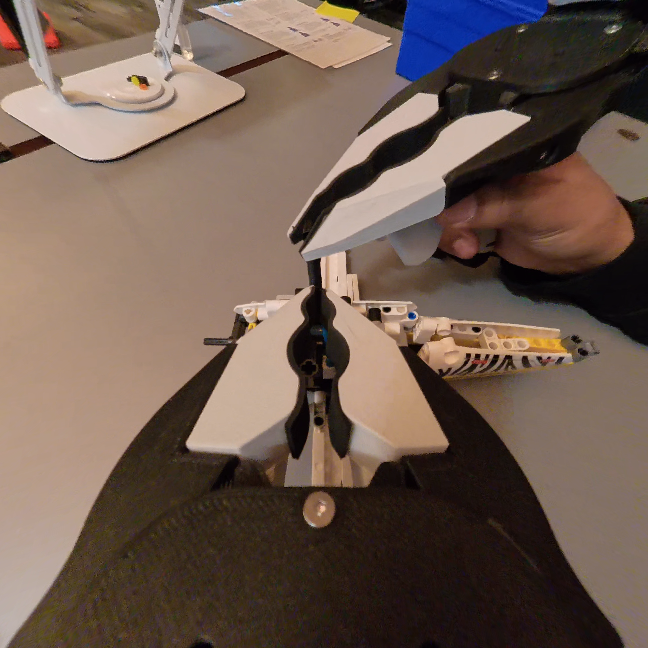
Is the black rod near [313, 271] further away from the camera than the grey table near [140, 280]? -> no
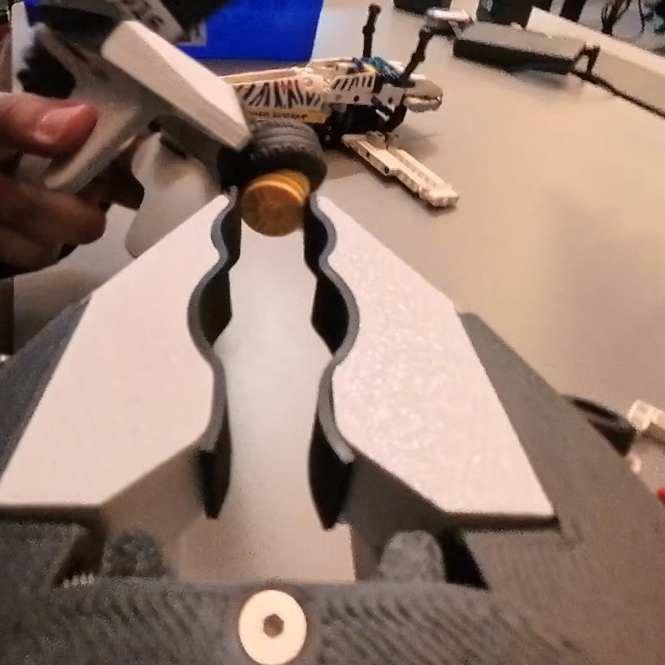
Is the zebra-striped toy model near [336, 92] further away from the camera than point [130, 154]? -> yes
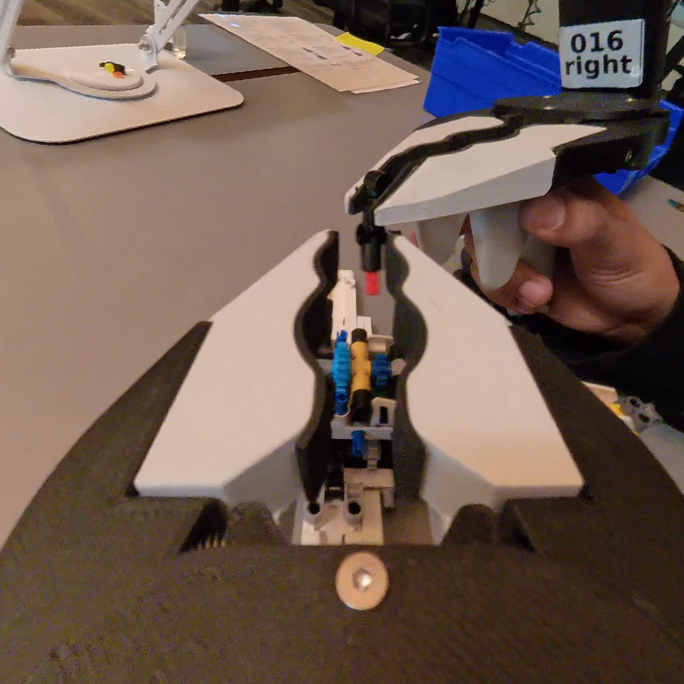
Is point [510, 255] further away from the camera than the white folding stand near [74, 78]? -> no
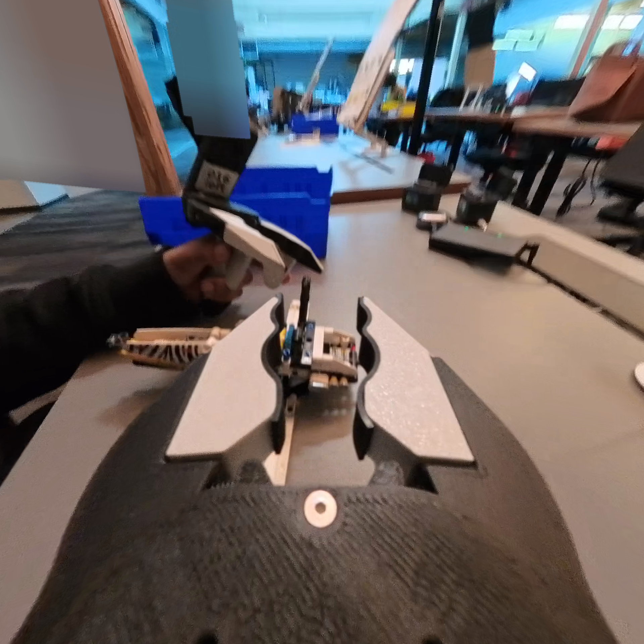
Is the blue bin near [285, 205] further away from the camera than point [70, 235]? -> no
